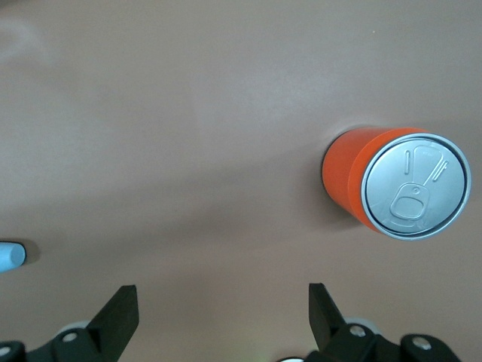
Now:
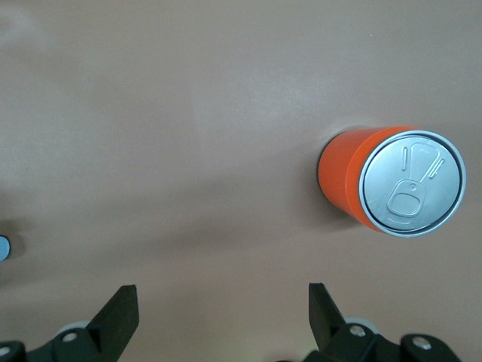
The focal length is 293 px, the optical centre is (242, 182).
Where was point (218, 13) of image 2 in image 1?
[216, 16]
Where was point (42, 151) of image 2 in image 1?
[50, 160]
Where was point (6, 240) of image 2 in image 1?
[22, 247]
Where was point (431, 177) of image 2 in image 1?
[434, 180]
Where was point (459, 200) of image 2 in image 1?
[463, 202]
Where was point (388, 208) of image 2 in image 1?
[391, 212]
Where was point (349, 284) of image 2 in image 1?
[355, 282]
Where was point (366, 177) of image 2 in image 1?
[368, 182]
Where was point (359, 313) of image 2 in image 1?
[366, 309]
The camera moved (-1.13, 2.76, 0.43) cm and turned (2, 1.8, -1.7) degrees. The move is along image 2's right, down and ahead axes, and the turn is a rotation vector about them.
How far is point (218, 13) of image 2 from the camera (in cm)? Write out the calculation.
Match in image 1: (216, 16)
Lens distortion: small
With the camera's turn undone = (216, 16) rotated by (-2, -1.8, 1.7) degrees = (212, 28)
Shift in y = 28 − 13 = 15 px
Pixels from centre = 28 − 182 = -154 px
Depth = (focal length × move down − pixels from centre × move ahead) / shift = (293 × 2.76 − (-154) × 0.43) / 15 = (808.68 − (-66.22)) / 15 = 874.9 / 15 = 58.3 cm
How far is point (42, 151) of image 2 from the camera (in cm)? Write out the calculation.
Match in image 1: (50, 160)
Lens distortion: small
With the camera's turn undone = (50, 160) rotated by (-2, -1.8, 1.7) degrees = (38, 164)
Shift in y = 164 − 151 = 13 px
Pixels from centre = 164 − 182 = -18 px
Depth = (focal length × move down − pixels from centre × move ahead) / shift = (293 × 2.76 − (-18) × 0.43) / 13 = (808.68 − (-7.74)) / 13 = 816.42 / 13 = 62.8 cm
